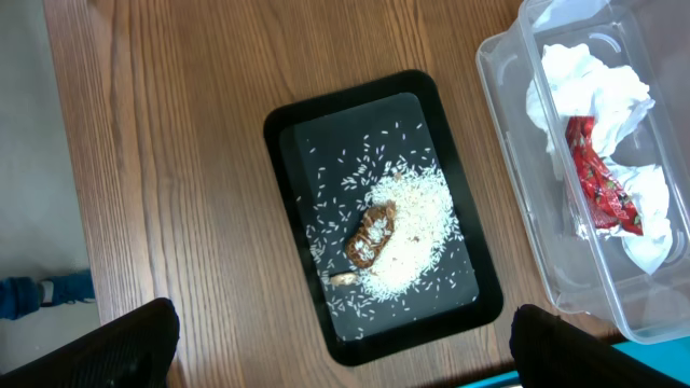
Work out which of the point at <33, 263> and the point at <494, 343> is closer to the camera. point at <494, 343>
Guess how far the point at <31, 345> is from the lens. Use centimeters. 116.0
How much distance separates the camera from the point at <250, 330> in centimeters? 38.5
